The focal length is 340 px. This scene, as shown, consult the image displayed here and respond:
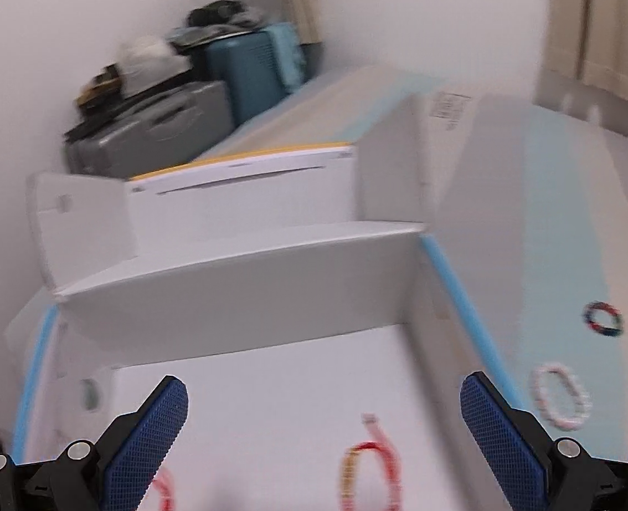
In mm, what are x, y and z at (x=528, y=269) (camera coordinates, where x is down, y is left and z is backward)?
(13, -290, -397)

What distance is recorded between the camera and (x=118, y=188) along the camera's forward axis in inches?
16.72

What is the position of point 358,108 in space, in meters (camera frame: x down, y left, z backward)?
(-0.412, -0.121, -0.889)

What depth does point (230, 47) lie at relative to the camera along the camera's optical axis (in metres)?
0.839

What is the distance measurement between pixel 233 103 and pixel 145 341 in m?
0.846

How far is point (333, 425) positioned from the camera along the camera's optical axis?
0.267m

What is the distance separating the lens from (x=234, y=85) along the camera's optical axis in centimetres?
90.9

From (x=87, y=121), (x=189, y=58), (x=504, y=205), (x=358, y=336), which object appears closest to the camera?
(x=358, y=336)

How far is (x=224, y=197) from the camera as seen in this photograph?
471 mm

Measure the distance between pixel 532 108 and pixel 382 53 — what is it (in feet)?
1.872

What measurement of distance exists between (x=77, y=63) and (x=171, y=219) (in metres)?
0.690

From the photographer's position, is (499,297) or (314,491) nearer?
(314,491)

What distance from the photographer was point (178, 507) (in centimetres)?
21.2

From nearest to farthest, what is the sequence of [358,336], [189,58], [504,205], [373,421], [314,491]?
[314,491], [373,421], [358,336], [504,205], [189,58]

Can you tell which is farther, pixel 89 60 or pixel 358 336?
pixel 89 60

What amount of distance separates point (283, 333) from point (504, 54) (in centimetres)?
117.7

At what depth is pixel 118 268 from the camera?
299 mm

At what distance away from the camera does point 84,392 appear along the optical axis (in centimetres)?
25.0

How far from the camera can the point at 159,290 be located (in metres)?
0.263

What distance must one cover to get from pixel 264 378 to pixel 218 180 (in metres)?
0.289

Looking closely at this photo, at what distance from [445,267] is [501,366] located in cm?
8.8

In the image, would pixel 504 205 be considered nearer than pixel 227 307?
No

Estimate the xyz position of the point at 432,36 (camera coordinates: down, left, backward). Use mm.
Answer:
(-785, -405, -973)
